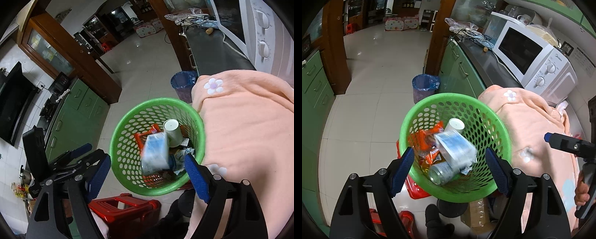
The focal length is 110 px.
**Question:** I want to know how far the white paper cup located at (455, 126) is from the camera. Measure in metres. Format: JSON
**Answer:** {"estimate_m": 0.347}

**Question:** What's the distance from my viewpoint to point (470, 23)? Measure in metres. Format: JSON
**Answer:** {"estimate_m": 0.654}

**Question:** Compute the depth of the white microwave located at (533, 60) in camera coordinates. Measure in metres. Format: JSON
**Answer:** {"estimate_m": 0.302}

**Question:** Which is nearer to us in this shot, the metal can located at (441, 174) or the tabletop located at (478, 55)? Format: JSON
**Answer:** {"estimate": "metal can"}

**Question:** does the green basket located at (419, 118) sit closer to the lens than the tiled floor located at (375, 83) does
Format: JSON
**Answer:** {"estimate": true}

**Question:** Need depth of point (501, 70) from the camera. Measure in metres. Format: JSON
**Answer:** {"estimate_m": 0.452}

